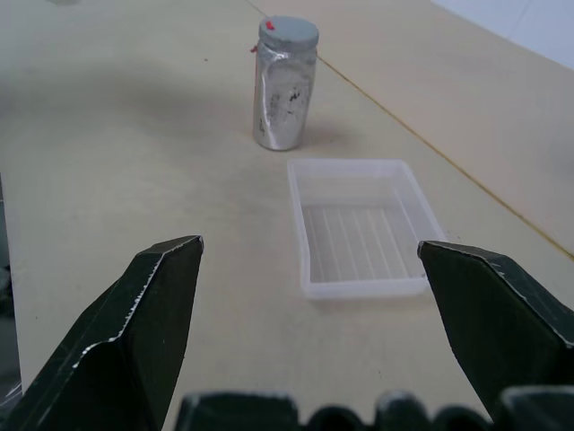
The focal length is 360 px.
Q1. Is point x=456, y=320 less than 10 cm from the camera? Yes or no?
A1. yes

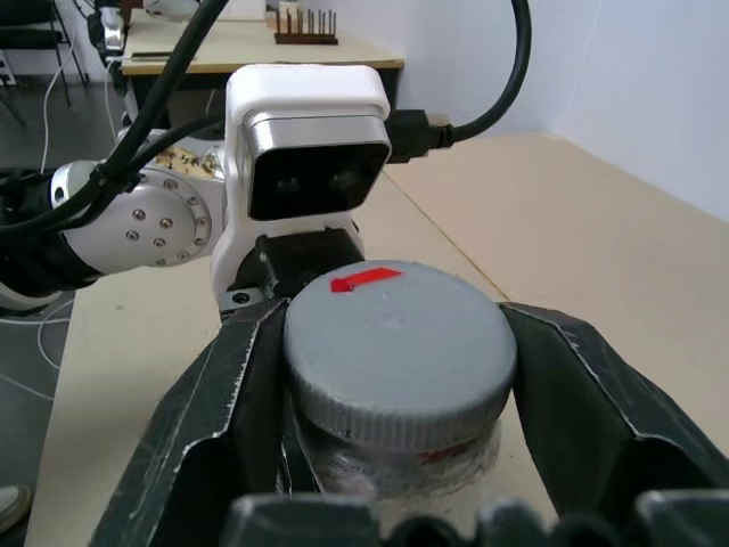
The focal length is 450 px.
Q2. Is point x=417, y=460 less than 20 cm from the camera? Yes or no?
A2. yes

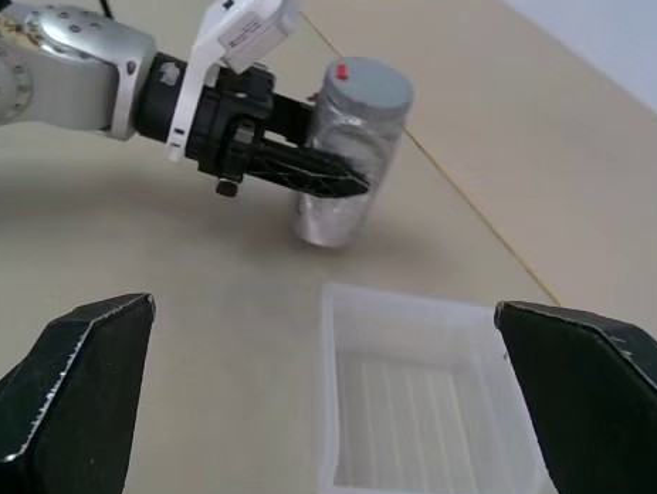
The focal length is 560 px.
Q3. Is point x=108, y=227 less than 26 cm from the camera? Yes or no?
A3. no

